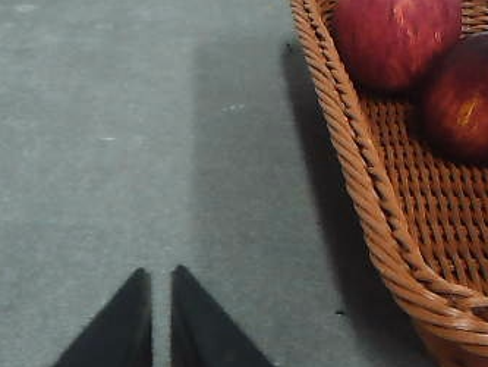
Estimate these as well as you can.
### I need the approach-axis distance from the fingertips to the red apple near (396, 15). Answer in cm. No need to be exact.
about 25 centimetres

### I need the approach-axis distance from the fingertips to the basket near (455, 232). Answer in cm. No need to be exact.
about 15 centimetres

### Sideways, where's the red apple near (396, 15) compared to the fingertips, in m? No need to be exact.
0.12 metres to the right

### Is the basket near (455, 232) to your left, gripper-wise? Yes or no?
no

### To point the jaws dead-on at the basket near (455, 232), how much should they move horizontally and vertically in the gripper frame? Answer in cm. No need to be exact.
13 centimetres to the right, 7 centimetres down

